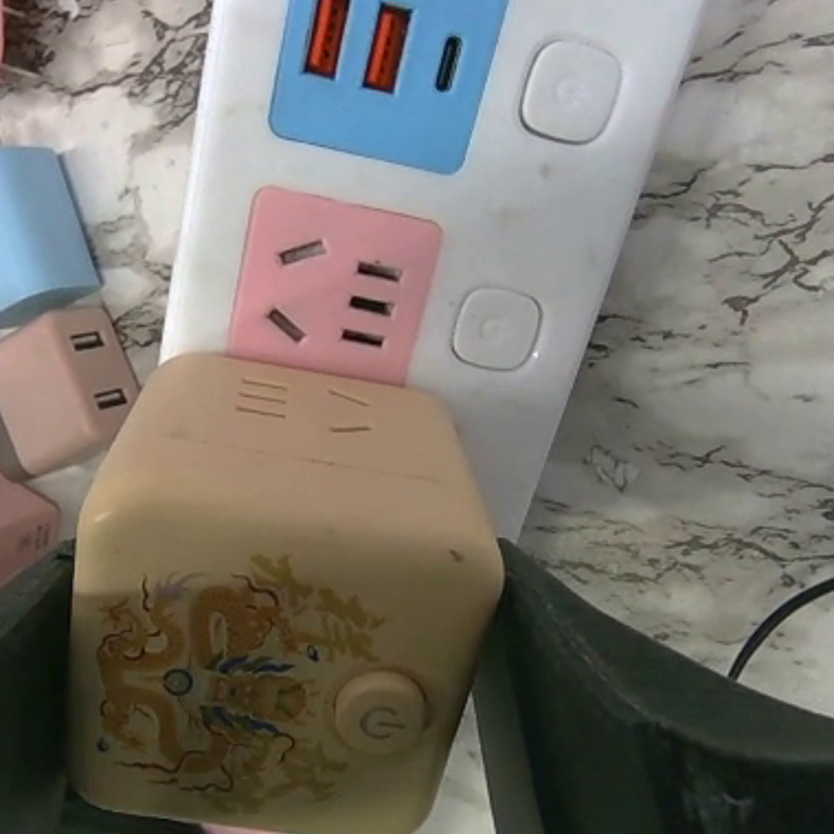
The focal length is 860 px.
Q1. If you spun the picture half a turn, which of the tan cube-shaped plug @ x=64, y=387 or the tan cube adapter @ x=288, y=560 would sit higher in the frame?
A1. the tan cube adapter

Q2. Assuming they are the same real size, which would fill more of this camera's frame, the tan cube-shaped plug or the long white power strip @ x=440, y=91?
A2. the long white power strip

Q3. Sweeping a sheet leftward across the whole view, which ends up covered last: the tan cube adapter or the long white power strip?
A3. the tan cube adapter

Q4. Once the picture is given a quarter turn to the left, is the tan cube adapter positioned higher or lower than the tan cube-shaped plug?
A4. higher

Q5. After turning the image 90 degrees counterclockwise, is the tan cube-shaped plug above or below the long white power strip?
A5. below

